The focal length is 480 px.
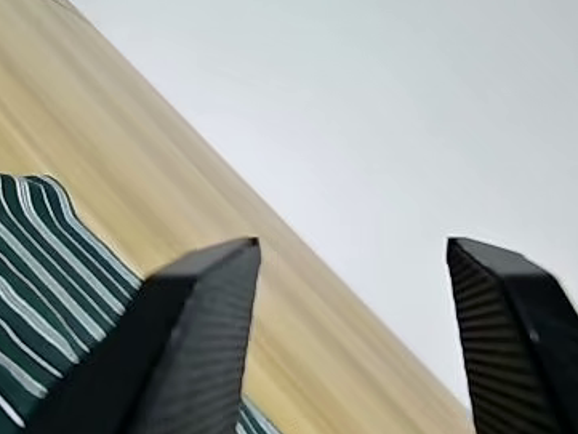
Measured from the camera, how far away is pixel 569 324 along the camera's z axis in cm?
6.3

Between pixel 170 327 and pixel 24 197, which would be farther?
pixel 24 197

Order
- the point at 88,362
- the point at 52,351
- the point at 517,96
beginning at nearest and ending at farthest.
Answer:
the point at 88,362, the point at 52,351, the point at 517,96

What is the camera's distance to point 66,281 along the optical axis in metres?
0.29

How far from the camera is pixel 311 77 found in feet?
2.10

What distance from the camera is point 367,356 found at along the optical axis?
1.867 feet

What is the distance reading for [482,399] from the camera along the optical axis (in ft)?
0.26

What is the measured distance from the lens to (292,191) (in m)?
0.68

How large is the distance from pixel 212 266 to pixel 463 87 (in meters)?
0.59

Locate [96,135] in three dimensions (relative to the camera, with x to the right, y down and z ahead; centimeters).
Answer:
(-18.5, -7.9, 47.6)

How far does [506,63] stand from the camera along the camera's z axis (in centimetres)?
58.3

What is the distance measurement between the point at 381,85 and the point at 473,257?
575 mm

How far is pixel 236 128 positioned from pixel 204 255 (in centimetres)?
61.4

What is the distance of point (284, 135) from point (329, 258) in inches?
7.16

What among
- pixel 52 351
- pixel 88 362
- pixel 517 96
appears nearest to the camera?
pixel 88 362

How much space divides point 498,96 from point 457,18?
10.9cm

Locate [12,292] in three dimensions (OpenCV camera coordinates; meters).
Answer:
(-0.139, 0.038, 0.251)

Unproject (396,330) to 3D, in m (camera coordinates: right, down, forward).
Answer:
(0.149, 0.157, 0.666)

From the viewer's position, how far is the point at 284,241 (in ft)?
2.13

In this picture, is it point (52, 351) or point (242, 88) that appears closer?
point (52, 351)

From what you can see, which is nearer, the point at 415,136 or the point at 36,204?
the point at 36,204

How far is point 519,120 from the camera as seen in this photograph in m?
0.59

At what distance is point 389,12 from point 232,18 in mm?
207
